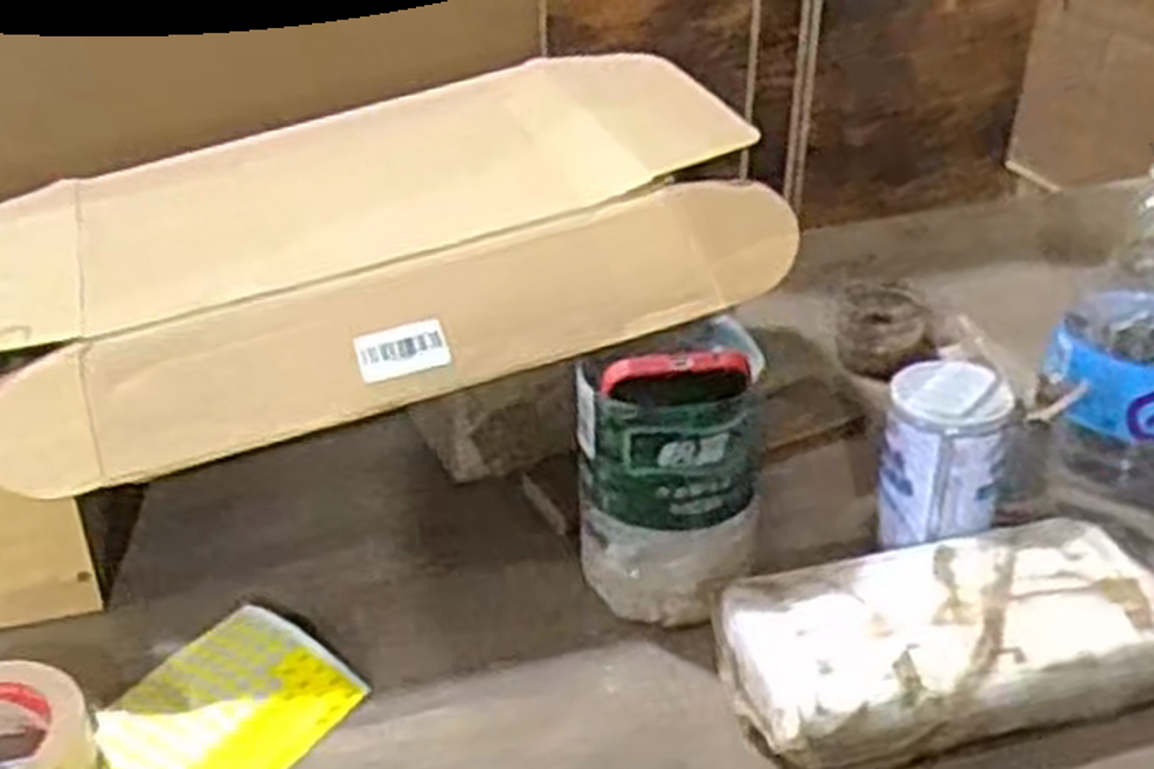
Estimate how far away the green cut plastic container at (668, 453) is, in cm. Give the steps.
Opposite edges: (668, 332), (668, 627)
True size ≈ 17.0 cm
Apparent size = 627 - 332 = 295 px
Focal length ≈ 1270 px
Depth = focal length · true size / apparent size = 1270 · 17.0 / 295 = 73.2 cm
